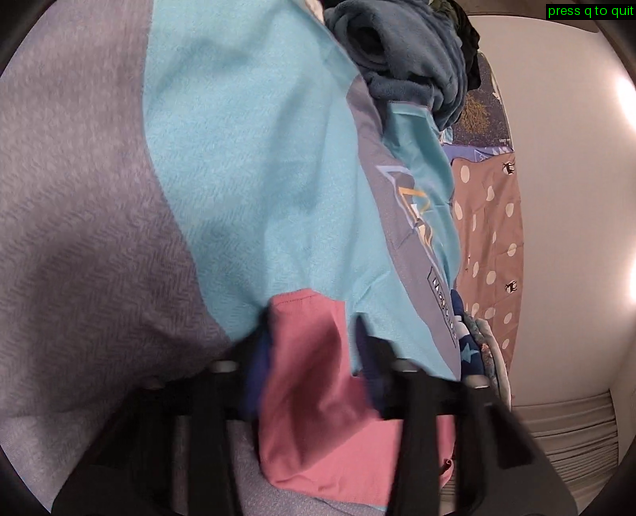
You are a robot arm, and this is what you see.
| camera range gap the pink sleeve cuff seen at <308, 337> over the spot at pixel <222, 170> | 3.8cm |
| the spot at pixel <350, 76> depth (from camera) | 23.9cm |
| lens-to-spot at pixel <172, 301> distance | 7.1cm |
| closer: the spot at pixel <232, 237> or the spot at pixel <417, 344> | the spot at pixel <232, 237> |
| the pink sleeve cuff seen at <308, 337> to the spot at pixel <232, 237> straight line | 6.5cm |
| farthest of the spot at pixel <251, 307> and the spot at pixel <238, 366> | the spot at pixel <251, 307> |
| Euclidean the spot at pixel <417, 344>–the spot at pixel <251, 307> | 25.6cm |
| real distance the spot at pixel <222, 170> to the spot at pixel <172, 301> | 5.1cm |
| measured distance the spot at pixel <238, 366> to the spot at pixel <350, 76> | 31.8cm |
